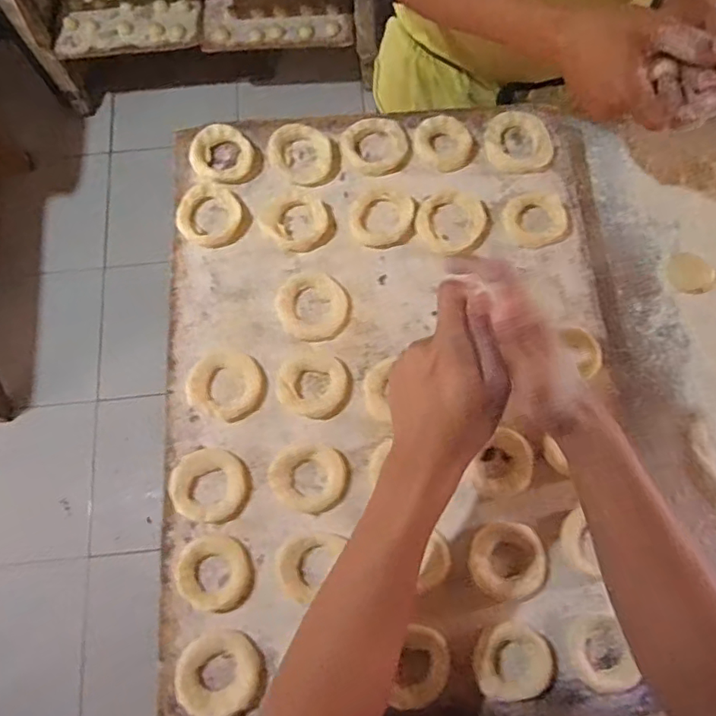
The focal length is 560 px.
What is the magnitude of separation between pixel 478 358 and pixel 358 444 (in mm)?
189

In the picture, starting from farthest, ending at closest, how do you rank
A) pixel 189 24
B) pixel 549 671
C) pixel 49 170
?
1. pixel 49 170
2. pixel 189 24
3. pixel 549 671

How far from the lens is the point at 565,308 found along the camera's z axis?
55.6 cm

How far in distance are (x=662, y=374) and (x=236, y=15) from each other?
1597 mm

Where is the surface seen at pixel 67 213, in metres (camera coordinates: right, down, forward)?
(-0.875, -0.433, 1.709)

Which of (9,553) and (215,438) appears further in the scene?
(9,553)

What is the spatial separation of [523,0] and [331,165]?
0.767ft

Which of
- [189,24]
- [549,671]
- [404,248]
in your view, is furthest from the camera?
[189,24]

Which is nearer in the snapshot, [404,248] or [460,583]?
[460,583]

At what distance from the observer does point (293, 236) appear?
57.8cm

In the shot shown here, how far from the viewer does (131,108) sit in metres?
1.850

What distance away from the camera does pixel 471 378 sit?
1.198 ft

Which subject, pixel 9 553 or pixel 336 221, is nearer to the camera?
pixel 336 221

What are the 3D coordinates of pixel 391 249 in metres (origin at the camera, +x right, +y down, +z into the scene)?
(0.034, -0.110, 0.575)

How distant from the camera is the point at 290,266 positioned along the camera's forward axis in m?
0.570

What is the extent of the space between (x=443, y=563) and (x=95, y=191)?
1698mm

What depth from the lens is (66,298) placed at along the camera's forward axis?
1.665m

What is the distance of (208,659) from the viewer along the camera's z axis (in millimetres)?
462

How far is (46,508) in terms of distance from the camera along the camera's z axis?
1.480 metres

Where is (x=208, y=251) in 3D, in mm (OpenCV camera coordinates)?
(-153, -109, 581)

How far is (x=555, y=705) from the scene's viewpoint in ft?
1.483

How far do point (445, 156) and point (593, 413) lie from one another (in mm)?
335

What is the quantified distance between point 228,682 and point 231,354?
281 mm
